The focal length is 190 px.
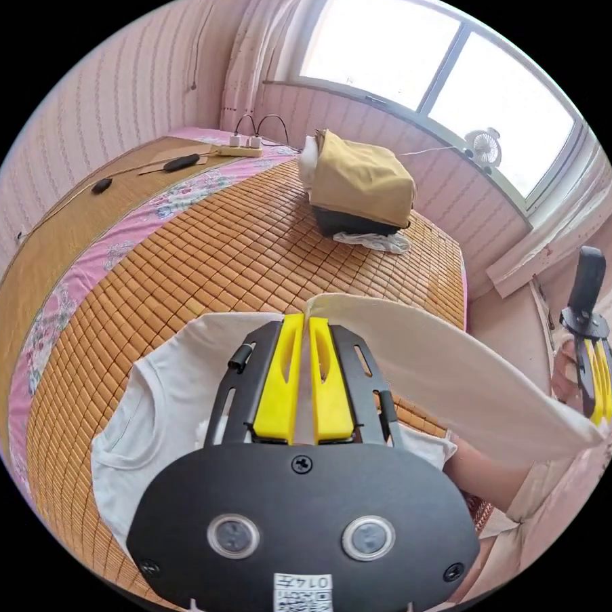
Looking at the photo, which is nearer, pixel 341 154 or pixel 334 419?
pixel 334 419

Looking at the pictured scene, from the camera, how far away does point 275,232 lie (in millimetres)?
471

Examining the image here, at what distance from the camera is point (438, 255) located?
2.052ft

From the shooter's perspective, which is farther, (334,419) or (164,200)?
(164,200)

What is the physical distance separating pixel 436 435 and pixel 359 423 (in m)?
0.432

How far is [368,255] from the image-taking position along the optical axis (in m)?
0.508

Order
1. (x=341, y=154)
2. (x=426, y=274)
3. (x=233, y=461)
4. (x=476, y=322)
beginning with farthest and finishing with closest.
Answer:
(x=476, y=322)
(x=426, y=274)
(x=341, y=154)
(x=233, y=461)

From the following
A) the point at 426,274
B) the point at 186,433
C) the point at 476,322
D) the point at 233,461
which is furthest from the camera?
the point at 476,322

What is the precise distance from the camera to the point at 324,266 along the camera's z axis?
449mm

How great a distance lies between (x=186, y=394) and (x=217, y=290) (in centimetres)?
20.2

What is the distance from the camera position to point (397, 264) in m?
0.518

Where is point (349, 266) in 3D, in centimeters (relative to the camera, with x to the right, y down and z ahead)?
(10.9, -10.2, 47.0)

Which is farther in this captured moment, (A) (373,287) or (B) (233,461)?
(A) (373,287)

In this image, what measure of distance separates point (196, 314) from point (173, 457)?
0.832 ft

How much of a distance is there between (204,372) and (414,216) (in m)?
0.954

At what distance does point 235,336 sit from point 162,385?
155 mm

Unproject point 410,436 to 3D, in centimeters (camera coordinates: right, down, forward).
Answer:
(20.6, 25.6, 28.7)

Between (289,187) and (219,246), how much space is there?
0.366 meters

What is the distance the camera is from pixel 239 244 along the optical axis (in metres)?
0.428

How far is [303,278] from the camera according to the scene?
1.367 feet

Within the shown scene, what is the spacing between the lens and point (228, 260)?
0.399 m

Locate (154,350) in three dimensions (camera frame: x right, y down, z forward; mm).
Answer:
(-272, 75, 272)

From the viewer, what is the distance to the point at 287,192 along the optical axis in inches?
22.93
